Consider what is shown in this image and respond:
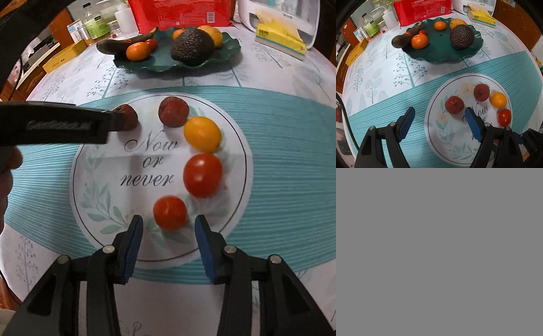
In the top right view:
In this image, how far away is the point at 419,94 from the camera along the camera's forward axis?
0.153 m

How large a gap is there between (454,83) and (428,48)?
115mm

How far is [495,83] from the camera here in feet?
0.499

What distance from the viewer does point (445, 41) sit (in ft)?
0.632

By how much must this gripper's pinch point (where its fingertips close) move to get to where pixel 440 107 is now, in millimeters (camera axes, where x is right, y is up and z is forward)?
(3, -2, 12)

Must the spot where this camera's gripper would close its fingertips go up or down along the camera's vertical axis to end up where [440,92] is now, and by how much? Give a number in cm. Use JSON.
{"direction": "up", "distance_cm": 2.7}

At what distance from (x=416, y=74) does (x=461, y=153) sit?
191 mm

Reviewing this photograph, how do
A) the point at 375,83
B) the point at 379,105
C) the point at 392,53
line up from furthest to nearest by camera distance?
the point at 392,53 > the point at 375,83 > the point at 379,105

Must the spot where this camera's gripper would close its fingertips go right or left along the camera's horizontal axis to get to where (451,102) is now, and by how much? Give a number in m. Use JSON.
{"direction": "right", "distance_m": 0.019}

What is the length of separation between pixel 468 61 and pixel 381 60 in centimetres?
25.8

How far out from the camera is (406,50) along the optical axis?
164 millimetres

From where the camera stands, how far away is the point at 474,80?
15.7cm

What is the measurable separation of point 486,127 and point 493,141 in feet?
0.066

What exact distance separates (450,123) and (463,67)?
12.1 cm

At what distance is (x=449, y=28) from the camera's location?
0.710 ft

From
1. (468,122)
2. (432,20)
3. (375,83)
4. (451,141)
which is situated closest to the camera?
(468,122)

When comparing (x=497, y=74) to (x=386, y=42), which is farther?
(x=386, y=42)

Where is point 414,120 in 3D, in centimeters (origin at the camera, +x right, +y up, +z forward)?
(-4.5, -6.2, 13.6)

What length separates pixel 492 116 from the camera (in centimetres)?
12.9

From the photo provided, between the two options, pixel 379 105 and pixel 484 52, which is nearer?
pixel 379 105

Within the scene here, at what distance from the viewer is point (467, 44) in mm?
152

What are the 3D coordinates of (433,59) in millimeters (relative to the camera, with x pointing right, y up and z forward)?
(-10, 58, 158)

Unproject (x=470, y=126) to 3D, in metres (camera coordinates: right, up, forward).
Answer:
(0.041, -0.051, 0.090)

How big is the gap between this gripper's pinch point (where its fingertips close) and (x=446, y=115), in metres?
0.022

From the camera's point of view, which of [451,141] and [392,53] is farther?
[392,53]

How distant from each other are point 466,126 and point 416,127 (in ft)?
0.305

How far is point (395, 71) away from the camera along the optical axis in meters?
0.176
